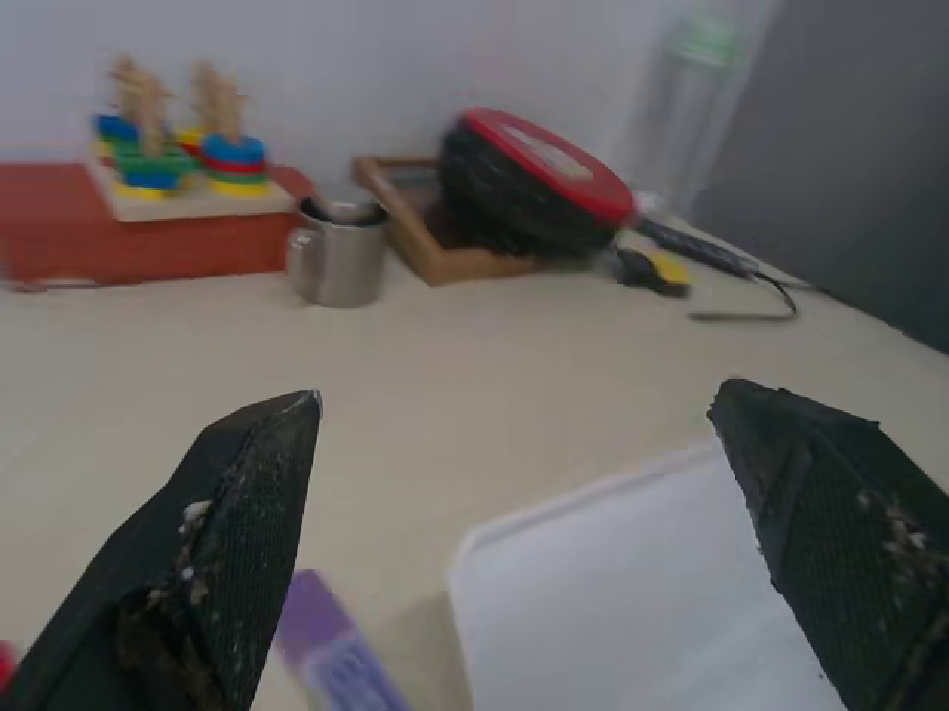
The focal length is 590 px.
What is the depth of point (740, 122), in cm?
89.3
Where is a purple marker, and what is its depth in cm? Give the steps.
Position in the image: (334, 652)
Endpoints: (297, 676), (360, 635)
Span in pixels = sqrt((360 - 297)^2 + (676 - 635)^2) = 75 px
Physical span: about 2.7 cm
Distance = focal length * physical span / span in pixels = 590 * 2.7 / 75 = 21.2 cm
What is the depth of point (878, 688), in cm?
6.5
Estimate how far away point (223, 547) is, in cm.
6.4
